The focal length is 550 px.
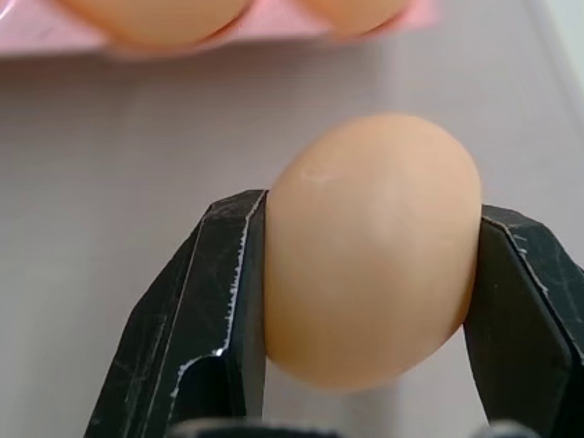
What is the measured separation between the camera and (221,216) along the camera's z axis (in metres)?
0.082

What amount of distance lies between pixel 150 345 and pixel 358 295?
30mm

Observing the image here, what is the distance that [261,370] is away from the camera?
8.0 cm

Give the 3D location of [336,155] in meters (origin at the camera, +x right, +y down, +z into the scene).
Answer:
(0.007, -0.010, 0.085)

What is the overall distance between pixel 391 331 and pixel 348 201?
2.0 centimetres

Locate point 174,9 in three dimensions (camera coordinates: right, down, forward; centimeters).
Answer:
(-2.1, -3.8, 9.6)

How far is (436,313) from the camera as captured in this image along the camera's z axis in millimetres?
80

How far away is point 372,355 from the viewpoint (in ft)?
0.269

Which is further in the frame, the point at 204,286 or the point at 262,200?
the point at 262,200

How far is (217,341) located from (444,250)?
1.41 inches

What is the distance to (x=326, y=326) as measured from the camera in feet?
0.265

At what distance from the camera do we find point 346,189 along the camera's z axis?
0.265ft

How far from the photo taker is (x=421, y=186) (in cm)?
8.1

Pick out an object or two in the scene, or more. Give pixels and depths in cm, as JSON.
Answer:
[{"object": "egg", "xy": [369, 244], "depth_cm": 7.8}]

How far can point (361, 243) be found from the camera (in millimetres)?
78
